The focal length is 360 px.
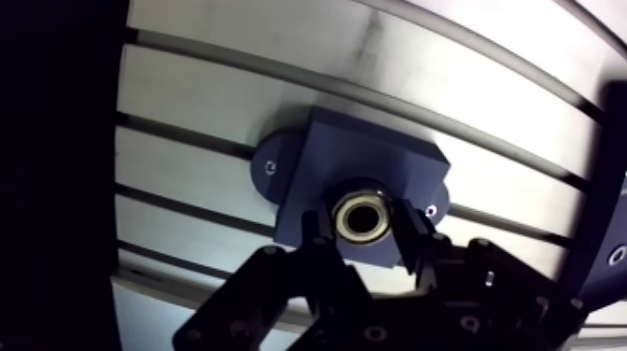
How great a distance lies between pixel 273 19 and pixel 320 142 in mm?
65

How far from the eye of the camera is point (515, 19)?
0.153 meters

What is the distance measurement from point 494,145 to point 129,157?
0.737 ft

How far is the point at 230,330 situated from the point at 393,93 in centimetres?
13.9

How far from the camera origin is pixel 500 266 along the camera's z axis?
0.373ft

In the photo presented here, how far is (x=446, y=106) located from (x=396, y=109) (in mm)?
28

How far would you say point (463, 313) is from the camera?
0.276 feet

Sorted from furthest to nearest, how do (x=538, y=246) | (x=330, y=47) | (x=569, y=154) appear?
(x=538, y=246) → (x=569, y=154) → (x=330, y=47)

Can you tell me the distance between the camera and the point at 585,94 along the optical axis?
169mm

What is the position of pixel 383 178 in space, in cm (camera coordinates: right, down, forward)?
(4.2, 0.0, 17.6)

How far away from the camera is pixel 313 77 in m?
0.182

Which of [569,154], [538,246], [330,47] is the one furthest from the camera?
[538,246]

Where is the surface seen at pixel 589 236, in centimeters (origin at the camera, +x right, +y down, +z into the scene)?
(22.2, 4.4, 20.6)

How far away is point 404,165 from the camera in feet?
0.565

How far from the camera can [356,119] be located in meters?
0.184

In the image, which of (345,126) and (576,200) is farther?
(576,200)

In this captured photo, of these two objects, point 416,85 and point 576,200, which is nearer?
point 416,85

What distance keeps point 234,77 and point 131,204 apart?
113 mm

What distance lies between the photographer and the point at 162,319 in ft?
0.847

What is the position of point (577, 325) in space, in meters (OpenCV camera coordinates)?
(0.089, 0.047, 0.083)

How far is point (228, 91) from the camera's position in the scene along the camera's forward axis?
0.181 meters

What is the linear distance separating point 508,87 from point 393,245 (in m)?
0.113

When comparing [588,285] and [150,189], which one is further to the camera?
[588,285]
